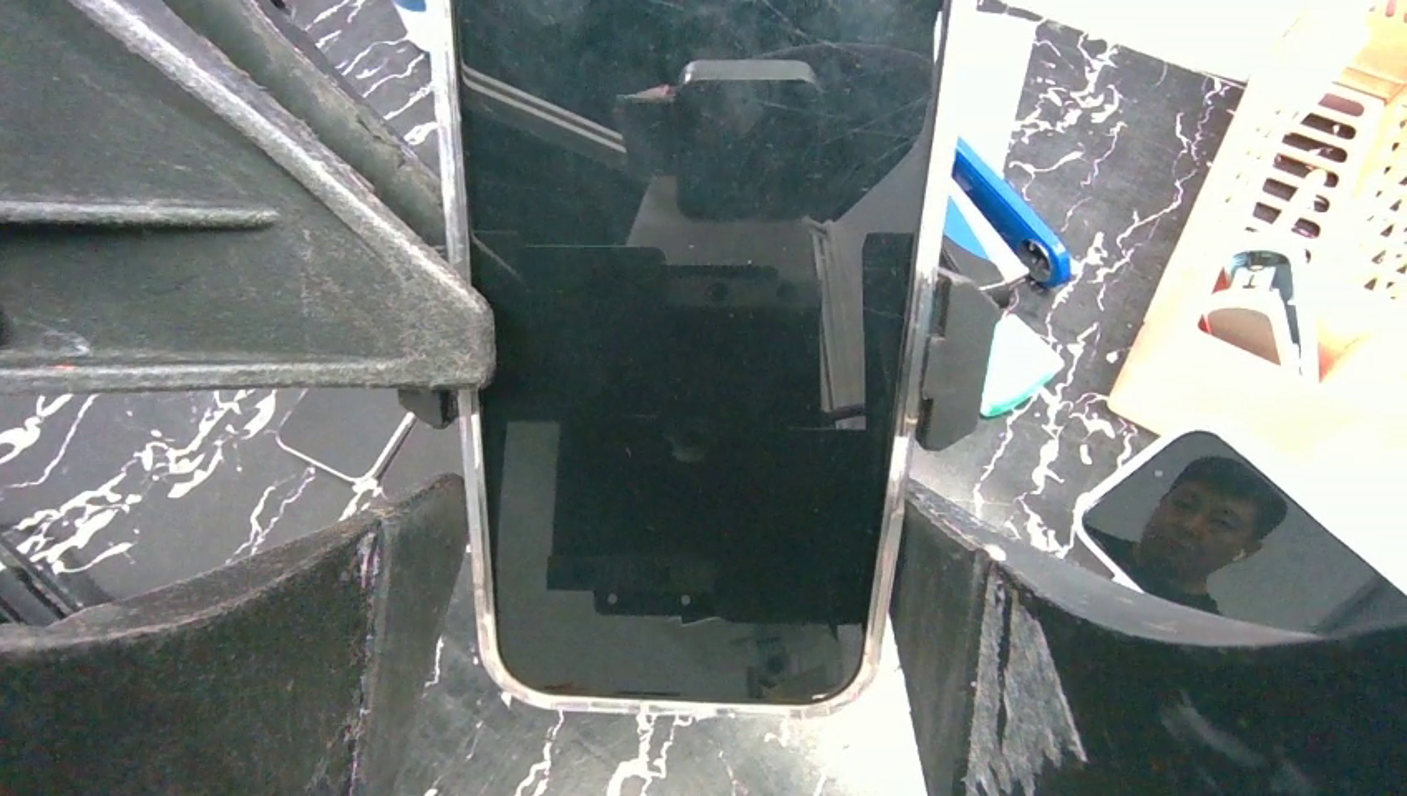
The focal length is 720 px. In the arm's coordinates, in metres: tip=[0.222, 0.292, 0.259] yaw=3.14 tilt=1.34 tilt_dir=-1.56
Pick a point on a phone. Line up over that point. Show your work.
Phone: pixel (686, 153)
Spot straight below the gripper: (667, 490)
Error right in the picture ≈ 0.010 m
Error up in the picture ≈ 0.027 m
Picture right, in the arm's axes = (cos(yaw), sin(yaw)) = (cos(3.14), sin(3.14)) = (-1.000, 0.002)
Picture up, in the arm's axes = (-sin(yaw), cos(yaw)) = (-0.002, -1.000)
Move = error right · picture right + error up · picture up = 0.010 · (-1.000, 0.002) + 0.027 · (-0.002, -1.000) = (-0.010, -0.027) m
New position = tip + move = (0.222, 0.292) + (-0.010, -0.027) = (0.212, 0.265) m
Length of the move = √((-0.010)² + (-0.027)²) = 0.029 m
Already lined up (within 0.02 m)? 0.029 ≥ 0.02, so no
